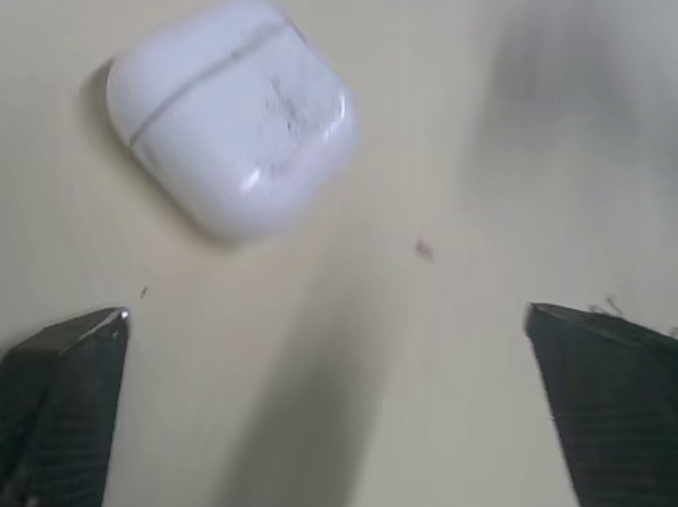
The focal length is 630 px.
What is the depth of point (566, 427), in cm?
9.1
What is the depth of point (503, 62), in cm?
23.7
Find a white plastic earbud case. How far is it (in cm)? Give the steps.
Pixel: (226, 106)
Opposite edges: (161, 30), (308, 200)
Apparent size = sqrt((308 - 161)^2 + (200 - 30)^2) = 225 px
Actual size ≈ 4.0 cm
Depth = focal length * actual size / apparent size = 630 * 4.0 / 225 = 11.2 cm
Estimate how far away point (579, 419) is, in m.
0.086
